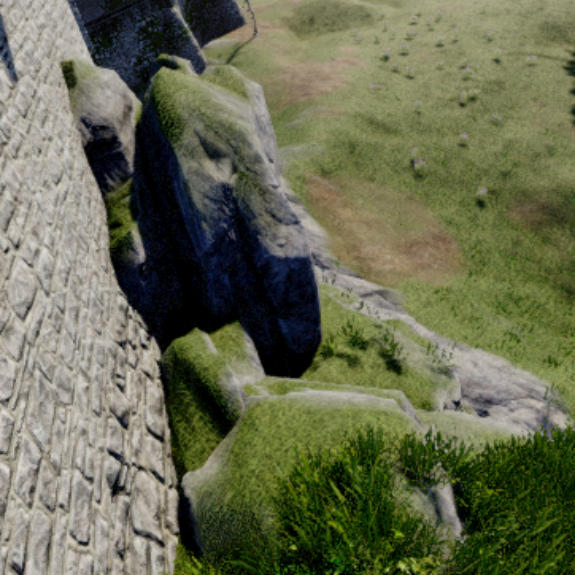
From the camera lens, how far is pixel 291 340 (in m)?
13.3

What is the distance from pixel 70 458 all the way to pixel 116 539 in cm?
150

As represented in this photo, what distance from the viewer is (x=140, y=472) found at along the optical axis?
8131 mm

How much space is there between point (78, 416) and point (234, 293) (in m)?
5.80

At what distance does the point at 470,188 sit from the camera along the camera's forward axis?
28733 millimetres

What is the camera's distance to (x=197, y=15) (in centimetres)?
4484

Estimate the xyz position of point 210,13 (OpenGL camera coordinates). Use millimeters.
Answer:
(-7269, 25640, -44934)

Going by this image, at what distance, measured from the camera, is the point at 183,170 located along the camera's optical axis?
11196mm

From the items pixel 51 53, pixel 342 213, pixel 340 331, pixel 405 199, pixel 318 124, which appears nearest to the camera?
pixel 51 53

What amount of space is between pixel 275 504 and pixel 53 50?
1062 centimetres

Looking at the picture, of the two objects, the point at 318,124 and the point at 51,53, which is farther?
the point at 318,124

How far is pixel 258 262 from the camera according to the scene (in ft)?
40.1

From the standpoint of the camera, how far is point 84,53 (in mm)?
14607

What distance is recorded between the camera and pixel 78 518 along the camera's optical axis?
588 cm

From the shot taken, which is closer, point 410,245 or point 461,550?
point 461,550

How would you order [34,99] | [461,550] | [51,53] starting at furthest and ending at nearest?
[51,53] > [34,99] > [461,550]

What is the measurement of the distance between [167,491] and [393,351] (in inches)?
286

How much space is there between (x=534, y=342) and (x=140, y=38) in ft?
107

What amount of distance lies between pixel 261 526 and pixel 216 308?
572 centimetres

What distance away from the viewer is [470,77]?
35.5 meters

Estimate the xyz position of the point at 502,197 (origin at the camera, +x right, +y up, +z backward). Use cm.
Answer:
(1099, 487, -2857)

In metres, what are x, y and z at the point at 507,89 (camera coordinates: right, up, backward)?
(13.86, 12.94, -34.59)

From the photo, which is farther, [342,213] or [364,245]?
[342,213]
